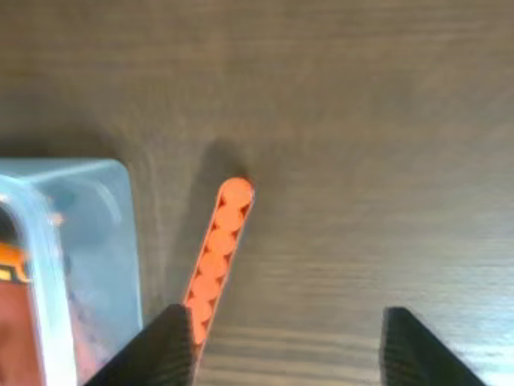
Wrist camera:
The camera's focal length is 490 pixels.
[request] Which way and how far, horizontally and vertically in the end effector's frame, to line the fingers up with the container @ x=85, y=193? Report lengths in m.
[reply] Left 0.106 meters, down 0.056 meters.
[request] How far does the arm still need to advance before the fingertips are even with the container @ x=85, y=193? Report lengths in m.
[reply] Around 0.153 meters.
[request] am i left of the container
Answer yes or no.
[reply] No.
